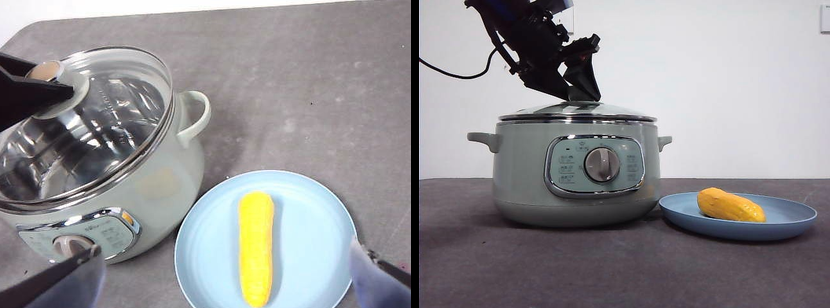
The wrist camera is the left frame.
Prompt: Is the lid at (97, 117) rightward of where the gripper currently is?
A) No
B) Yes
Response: A

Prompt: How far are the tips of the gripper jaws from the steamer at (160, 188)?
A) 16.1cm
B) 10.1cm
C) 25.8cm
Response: C

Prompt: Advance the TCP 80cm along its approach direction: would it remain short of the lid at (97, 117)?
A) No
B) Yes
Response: A

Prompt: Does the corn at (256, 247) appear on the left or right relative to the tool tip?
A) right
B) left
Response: A

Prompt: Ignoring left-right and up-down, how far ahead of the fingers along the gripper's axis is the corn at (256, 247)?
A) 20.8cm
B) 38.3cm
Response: A

